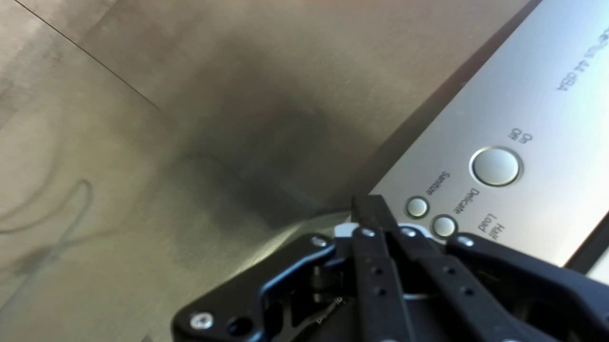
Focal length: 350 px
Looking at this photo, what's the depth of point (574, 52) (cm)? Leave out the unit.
19
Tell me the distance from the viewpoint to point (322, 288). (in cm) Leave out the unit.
12
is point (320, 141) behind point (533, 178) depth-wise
yes
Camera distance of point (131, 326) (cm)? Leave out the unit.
79
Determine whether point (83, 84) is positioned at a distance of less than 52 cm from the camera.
no
